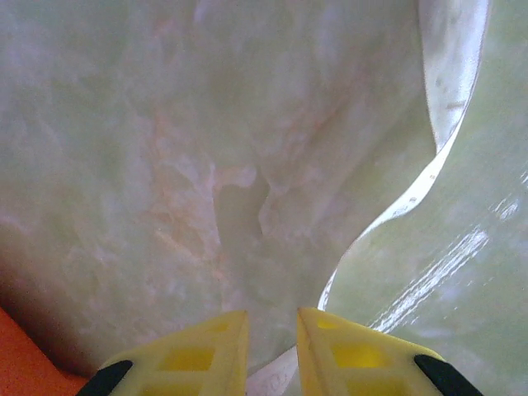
### Need to align with the ribbon located at x=450, y=82: what's my horizontal and vertical correction?
2.7 in right, then 2.4 in up

### Along the gripper's forward direction, how far do the fingertips have left to the ribbon located at x=450, y=82?
2.3 in

